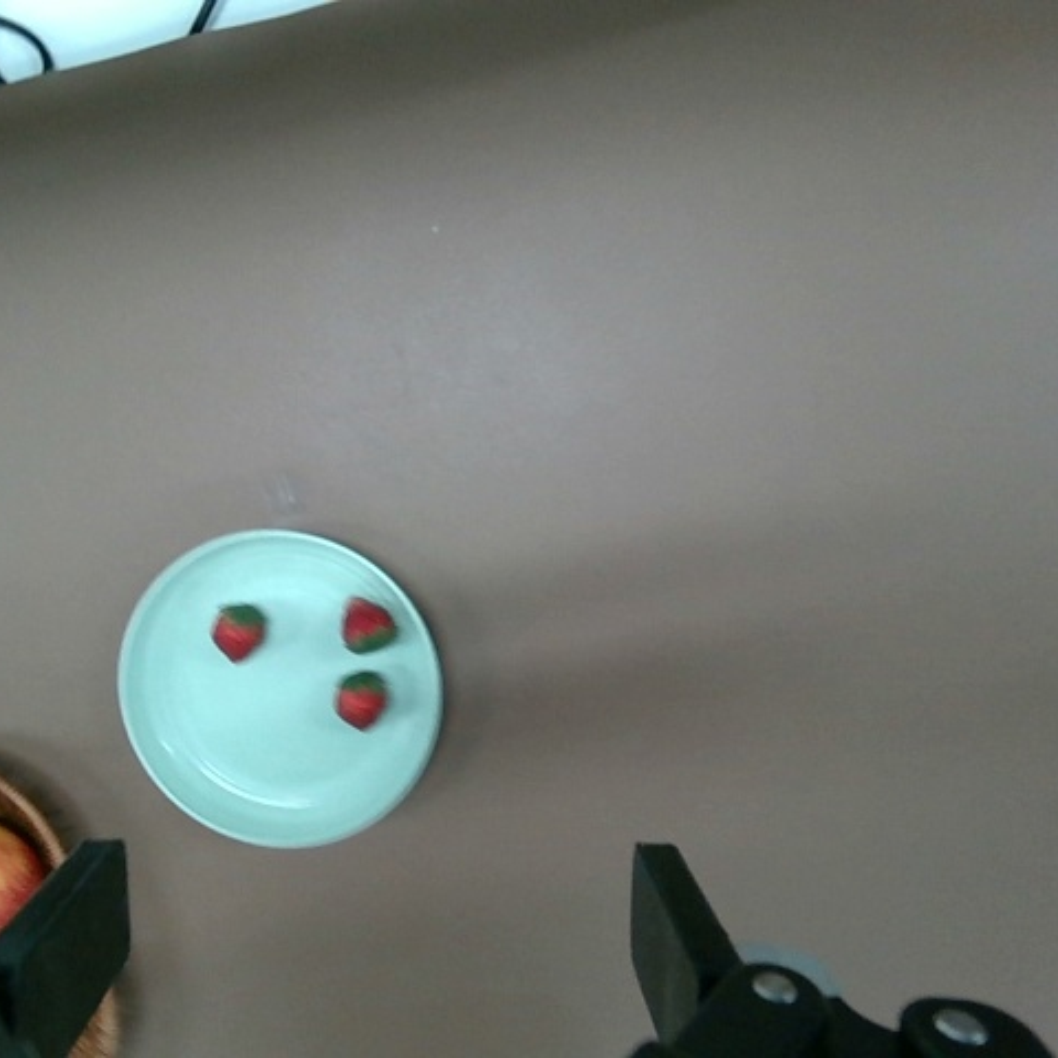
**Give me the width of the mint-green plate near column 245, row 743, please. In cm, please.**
19.9 cm

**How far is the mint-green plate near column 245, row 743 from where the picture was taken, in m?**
0.547 m

